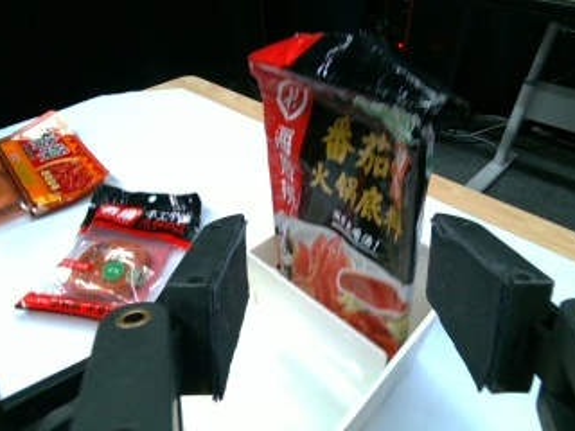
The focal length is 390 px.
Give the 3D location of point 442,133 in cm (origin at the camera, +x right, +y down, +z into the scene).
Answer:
(76.6, -40.2, 188.3)

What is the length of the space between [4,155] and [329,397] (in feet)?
1.53

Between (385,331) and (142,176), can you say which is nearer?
(385,331)

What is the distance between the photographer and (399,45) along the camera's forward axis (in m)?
1.99

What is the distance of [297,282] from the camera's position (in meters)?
0.29

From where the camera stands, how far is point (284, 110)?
24.6 cm

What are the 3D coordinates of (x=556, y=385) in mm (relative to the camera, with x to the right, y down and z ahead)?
(45, 29, 63)

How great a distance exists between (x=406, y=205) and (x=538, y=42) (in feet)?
6.38

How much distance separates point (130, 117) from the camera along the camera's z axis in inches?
22.90

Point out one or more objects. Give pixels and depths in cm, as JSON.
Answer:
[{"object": "tall red-and-black printed foil pouch", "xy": [347, 189], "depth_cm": 21.7}]

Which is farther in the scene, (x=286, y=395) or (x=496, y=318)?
(x=286, y=395)

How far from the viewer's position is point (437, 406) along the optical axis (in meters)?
0.26

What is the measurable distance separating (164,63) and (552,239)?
1451 mm

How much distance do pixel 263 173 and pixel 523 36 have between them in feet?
5.77

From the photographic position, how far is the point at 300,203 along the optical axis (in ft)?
0.84

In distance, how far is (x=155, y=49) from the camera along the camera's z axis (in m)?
1.45

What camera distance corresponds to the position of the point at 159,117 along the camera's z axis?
583 millimetres

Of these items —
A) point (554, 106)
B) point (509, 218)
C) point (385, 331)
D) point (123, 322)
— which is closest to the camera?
point (123, 322)
